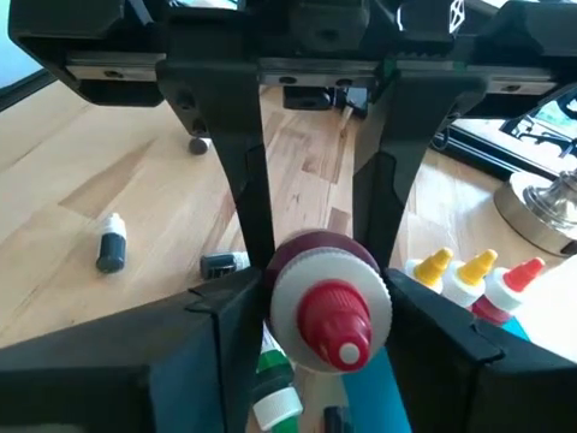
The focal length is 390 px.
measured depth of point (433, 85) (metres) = 0.114
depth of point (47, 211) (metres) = 0.287
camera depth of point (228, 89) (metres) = 0.112
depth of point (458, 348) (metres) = 0.064
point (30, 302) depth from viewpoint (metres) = 0.240
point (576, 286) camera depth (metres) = 0.456
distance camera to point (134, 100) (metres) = 0.158
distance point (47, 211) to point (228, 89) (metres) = 0.241
